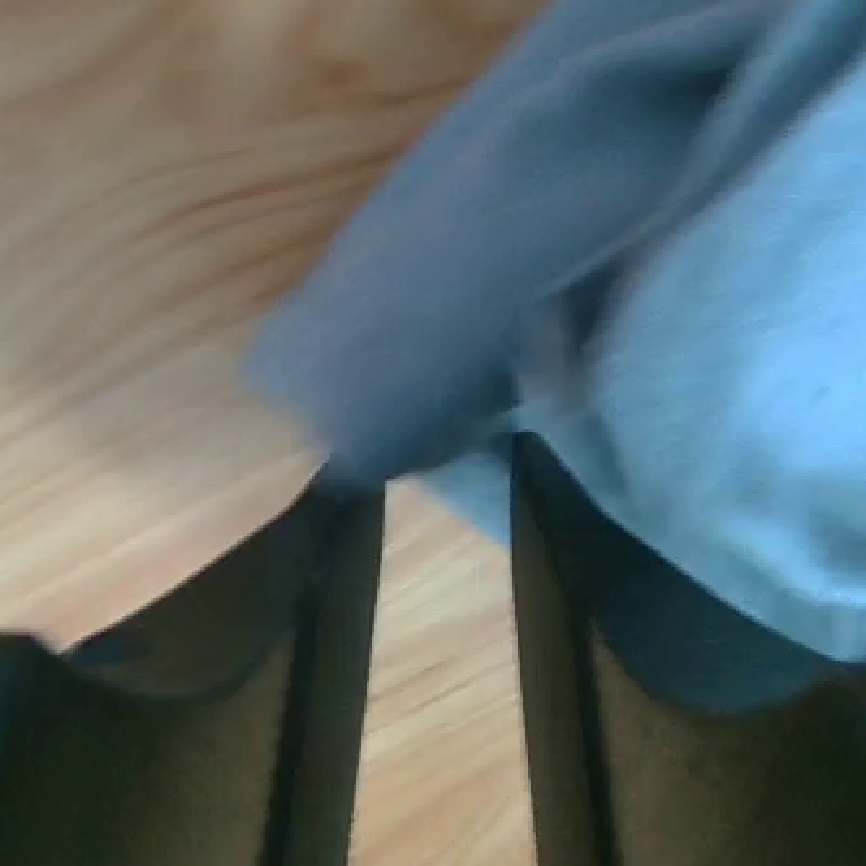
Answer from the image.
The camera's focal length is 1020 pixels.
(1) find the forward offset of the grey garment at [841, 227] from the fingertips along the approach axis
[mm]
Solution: 11
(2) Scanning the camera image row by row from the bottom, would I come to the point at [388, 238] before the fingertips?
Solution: no
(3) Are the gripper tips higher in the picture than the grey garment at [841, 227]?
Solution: no
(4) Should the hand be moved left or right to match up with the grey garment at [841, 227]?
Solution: right
